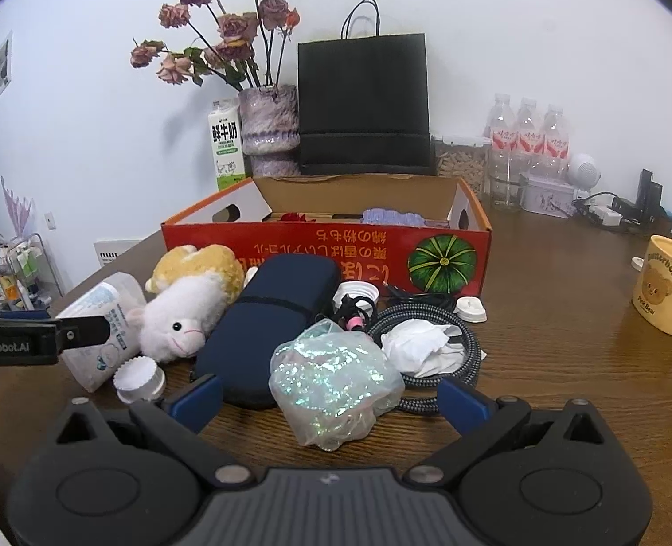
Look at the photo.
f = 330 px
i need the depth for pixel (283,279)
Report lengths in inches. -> Approximately 9.9 in.
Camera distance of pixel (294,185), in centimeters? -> Approximately 50.5 cm.
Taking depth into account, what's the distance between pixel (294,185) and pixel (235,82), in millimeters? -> Approximately 315 mm.
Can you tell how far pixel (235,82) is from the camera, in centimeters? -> Approximately 58.9 cm.
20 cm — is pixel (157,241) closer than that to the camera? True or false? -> False.
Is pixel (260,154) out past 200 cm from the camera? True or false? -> False.
